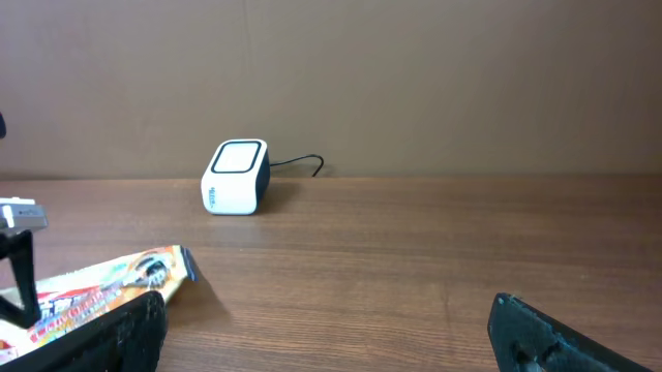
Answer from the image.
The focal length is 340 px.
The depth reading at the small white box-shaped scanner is 0.511 metres.
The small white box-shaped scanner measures 0.103 metres across.
